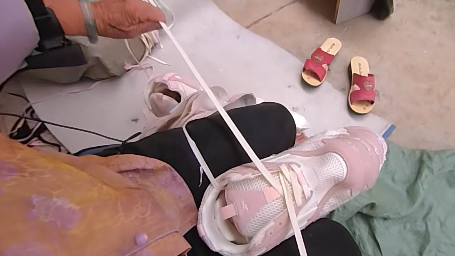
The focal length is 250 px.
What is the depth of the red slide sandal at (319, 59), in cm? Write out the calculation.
Edges: (332, 37), (308, 85)
True size ≈ 19.6 cm
Size in the image = sqrt((332 - 308)^2 + (85 - 37)^2) = 54 px
Depth = focal length * true size / size in the image = 250 * 19.6 / 54 = 90.7 cm
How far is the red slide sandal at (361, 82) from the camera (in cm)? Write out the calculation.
Edges: (363, 57), (361, 115)
True size ≈ 20.0 cm
Size in the image = sqrt((363 - 361)^2 + (115 - 57)^2) = 58 px
Depth = focal length * true size / size in the image = 250 * 20.0 / 58 = 86.2 cm
